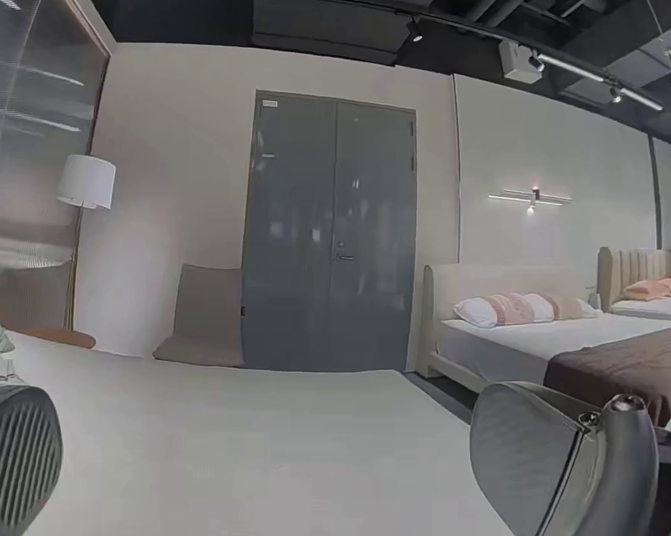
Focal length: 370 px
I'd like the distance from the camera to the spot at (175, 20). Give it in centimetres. 264.7 cm
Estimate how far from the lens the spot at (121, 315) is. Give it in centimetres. 258.2 cm
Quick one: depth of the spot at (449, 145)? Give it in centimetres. 324.6 cm
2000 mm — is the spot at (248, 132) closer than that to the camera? no
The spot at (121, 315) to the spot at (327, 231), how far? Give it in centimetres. 177.7 cm
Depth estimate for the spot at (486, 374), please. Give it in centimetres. 222.9 cm
